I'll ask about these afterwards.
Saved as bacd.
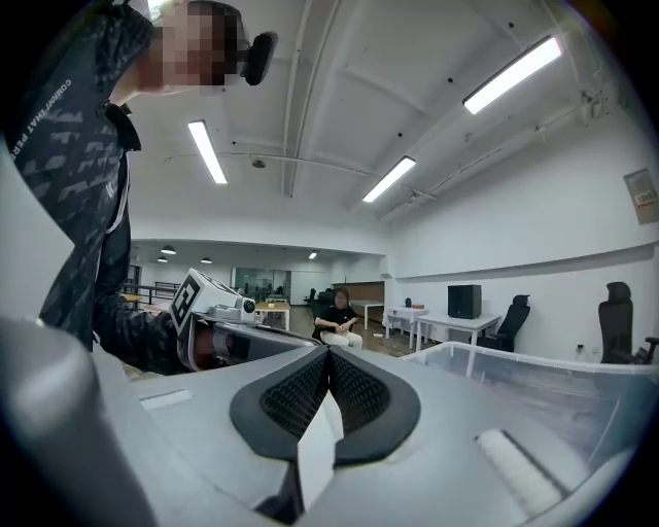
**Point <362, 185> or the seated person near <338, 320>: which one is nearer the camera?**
The seated person near <338, 320>.

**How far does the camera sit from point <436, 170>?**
Approx. 2.20 m.

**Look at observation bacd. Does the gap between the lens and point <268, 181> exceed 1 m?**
Yes.

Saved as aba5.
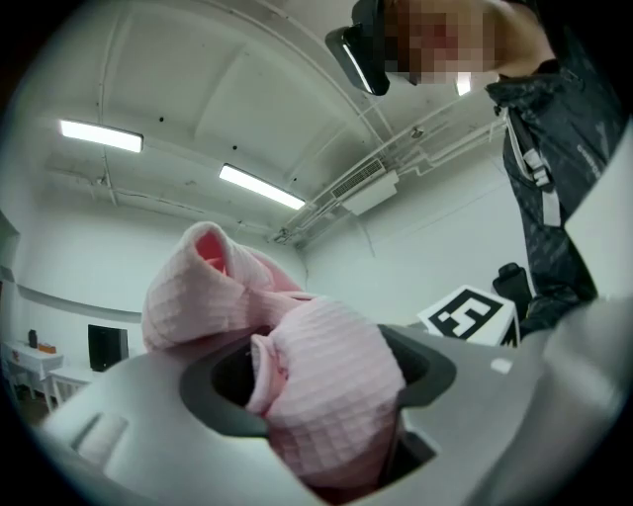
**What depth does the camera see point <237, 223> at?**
Approx. 2.54 m.

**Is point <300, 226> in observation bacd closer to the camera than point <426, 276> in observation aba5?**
No.

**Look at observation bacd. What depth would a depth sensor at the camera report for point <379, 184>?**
Approx. 2.16 m.

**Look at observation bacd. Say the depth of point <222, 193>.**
Approx. 2.93 m.

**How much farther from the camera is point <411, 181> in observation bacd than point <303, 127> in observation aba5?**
0.99 m.

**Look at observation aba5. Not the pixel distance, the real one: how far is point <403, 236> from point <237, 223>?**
Approx. 2.92 m.

